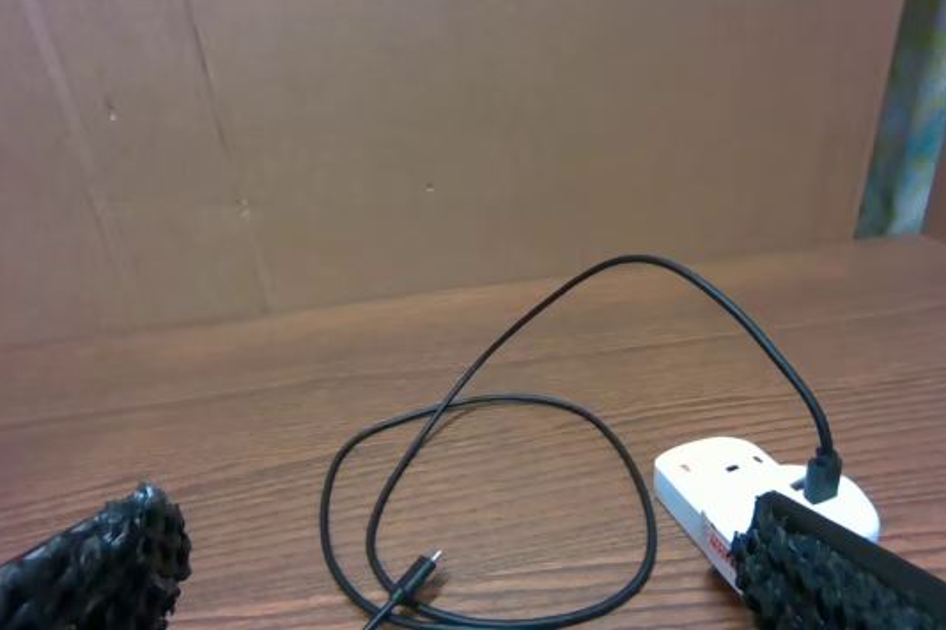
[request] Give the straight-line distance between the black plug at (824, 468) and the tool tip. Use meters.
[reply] 0.205 meters
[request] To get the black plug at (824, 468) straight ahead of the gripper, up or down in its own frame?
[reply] down
